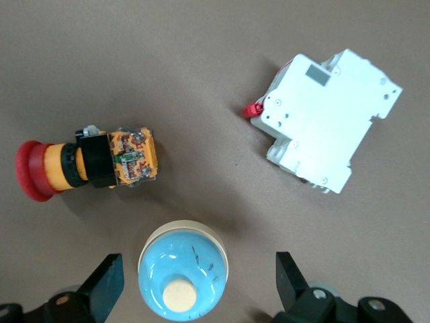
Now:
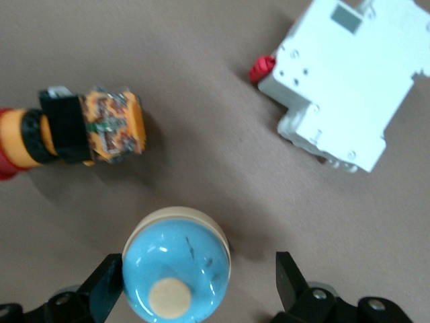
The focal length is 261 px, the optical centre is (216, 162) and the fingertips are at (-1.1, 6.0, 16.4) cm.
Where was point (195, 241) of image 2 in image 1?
[199, 249]
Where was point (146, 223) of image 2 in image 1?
[159, 235]
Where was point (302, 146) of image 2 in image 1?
[286, 170]
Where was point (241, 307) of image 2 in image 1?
[237, 304]
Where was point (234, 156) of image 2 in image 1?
[231, 178]
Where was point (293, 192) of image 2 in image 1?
[280, 207]
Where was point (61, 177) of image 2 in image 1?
[87, 197]
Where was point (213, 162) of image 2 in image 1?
[214, 183]
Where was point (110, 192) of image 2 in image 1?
[128, 208]
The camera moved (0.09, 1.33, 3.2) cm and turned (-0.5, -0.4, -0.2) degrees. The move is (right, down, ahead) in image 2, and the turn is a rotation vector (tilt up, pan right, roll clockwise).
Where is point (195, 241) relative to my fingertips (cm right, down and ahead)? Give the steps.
Match in image 1: (199, 249)
Lens distortion: small
With the camera's turn undone = (199, 249) rotated by (0.5, 0.4, 0.2) degrees = (201, 246)
Disparity in x = 201 - 195 = 6 px, too small to triangulate
Depth by eye ≈ 13.2 cm
Right of the camera = (x - centre x) × depth / focal length = (195 - 216) × 13.2 / 261 = -1.1 cm
Down from the camera = (y - centre y) × depth / focal length = (241 - 162) × 13.2 / 261 = 4.0 cm
From the fingertips = (right, down, depth) - fingertips = (-1.1, 4.0, 13.2) - (-1.1, 6.0, 16.4) = (0.0, -2.0, -3.2) cm
Between the fingers? no
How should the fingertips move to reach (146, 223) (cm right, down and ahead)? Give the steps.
Match in image 1: (159, 235)
Lens distortion: small, but the parallax is too slight for a reliable depth
Depth by eye ≈ 14.7 cm
Right of the camera = (x - centre x) × depth / focal length = (146 - 216) × 14.7 / 261 = -3.9 cm
Down from the camera = (y - centre y) × depth / focal length = (223 - 162) × 14.7 / 261 = 3.4 cm
From the fingertips = (right, down, depth) - fingertips = (-3.9, 3.4, 14.7) - (-1.1, 6.0, 16.4) = (-2.8, -2.6, -1.7) cm
Between the fingers? no
